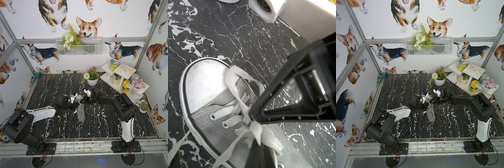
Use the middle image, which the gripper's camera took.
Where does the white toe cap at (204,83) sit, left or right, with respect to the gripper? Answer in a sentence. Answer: Aligning the TCP with the white toe cap at (204,83) requires a shift to the left.
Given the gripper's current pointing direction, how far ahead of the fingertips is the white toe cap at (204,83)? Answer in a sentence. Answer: The white toe cap at (204,83) lies ahead of the gripper tips, along the gripper axis, by 42 mm.
